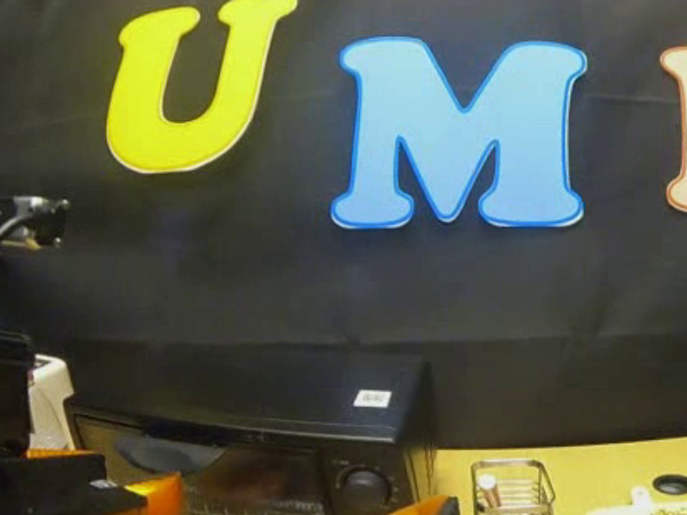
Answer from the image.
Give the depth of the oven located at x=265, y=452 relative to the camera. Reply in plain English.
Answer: 398 millimeters, roughly.
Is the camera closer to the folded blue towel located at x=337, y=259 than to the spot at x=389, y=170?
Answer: I can't find the folded blue towel in this picture.
